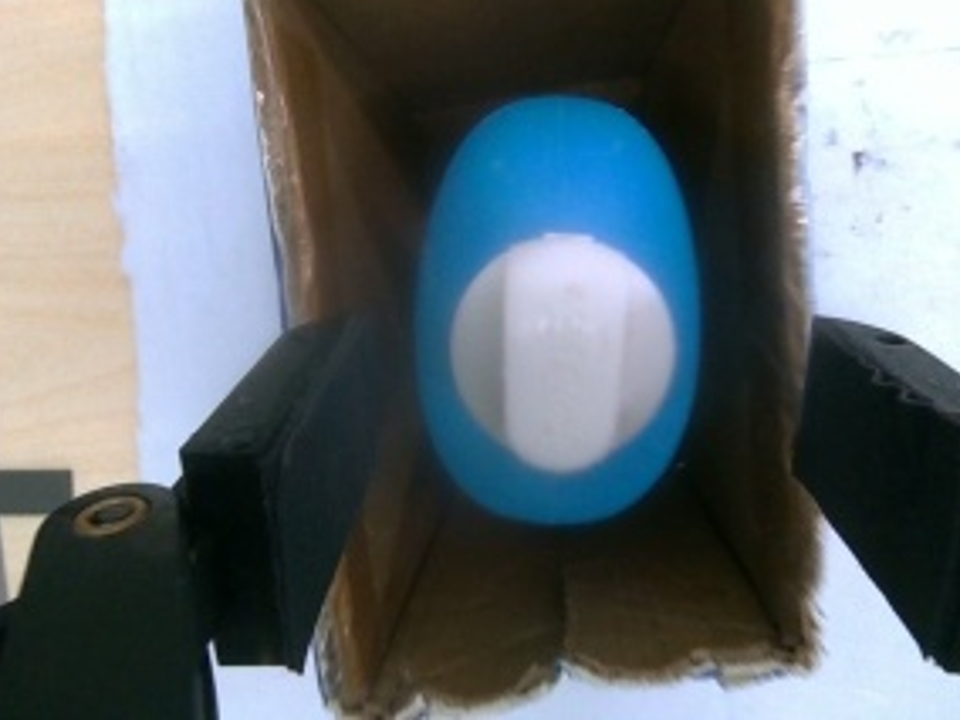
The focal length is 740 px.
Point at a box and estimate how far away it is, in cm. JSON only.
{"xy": [430, 15], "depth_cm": 17.7}
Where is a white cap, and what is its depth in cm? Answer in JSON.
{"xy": [559, 339], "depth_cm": 10.1}
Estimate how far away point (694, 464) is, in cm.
21.6
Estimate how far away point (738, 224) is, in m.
0.158
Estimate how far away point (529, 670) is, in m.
0.148
